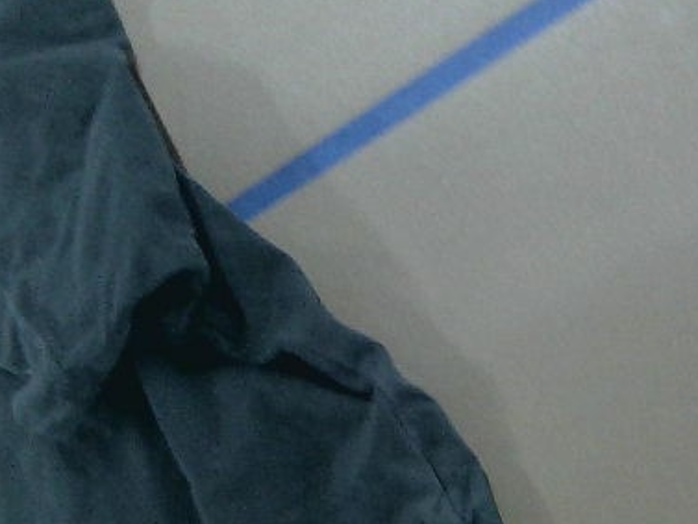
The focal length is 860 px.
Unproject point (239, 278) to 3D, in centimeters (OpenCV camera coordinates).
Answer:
(-3.3, 0.5, 26.7)

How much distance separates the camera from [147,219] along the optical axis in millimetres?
251

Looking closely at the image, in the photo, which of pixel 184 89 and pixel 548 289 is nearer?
pixel 548 289

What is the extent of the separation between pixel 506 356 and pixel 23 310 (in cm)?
15.4

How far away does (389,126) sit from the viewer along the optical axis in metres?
0.27

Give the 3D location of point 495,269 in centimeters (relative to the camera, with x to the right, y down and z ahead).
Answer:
(4.3, 0.2, 24.9)

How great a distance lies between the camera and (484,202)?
0.25m

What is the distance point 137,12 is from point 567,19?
148 mm

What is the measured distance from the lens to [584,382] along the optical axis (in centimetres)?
23.5

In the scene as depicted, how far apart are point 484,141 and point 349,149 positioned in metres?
0.04

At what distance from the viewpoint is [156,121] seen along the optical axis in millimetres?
296

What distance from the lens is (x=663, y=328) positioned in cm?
23.0

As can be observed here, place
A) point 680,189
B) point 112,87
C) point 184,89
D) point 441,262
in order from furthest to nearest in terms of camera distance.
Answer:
point 184,89
point 112,87
point 441,262
point 680,189

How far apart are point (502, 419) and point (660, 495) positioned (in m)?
0.05

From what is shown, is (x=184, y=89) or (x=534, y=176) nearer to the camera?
(x=534, y=176)

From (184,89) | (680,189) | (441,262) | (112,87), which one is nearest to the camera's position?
(680,189)

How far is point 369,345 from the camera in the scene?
0.24m

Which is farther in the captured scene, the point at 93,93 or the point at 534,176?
the point at 93,93

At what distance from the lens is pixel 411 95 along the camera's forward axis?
267mm

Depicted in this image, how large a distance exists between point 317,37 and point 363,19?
16mm

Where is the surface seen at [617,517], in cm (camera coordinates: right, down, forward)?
(7.4, 7.0, 22.6)

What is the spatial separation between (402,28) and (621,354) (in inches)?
4.76

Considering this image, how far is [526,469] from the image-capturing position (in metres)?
0.24
